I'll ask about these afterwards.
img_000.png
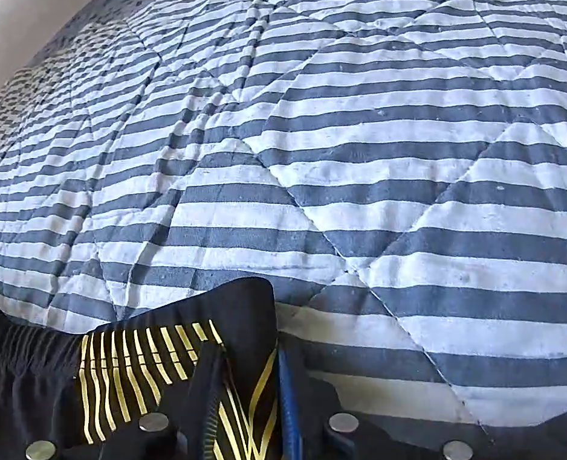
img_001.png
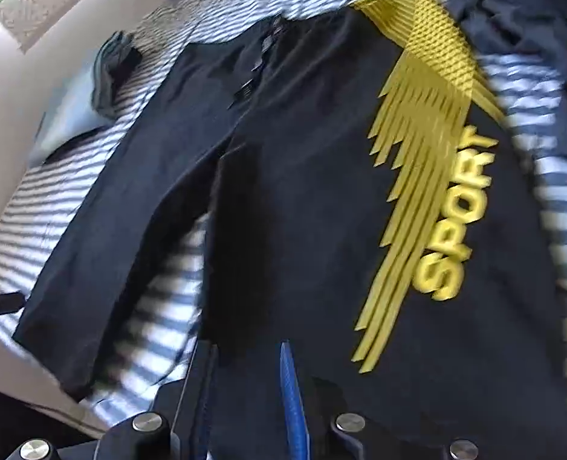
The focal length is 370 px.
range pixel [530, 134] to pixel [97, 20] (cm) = 106.0
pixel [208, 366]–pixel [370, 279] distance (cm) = 13.9
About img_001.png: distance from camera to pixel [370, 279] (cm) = 21.2
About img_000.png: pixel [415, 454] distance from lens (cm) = 6.3
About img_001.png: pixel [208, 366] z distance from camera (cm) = 9.2
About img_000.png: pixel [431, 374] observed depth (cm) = 10.3
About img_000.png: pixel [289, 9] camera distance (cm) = 26.0
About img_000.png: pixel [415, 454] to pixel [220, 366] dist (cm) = 5.8
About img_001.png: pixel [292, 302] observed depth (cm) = 22.6
